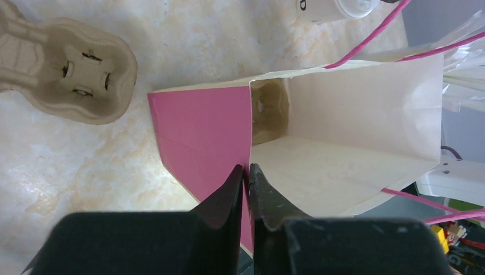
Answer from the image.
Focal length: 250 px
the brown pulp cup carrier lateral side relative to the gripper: Left
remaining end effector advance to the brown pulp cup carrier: 6.9 in
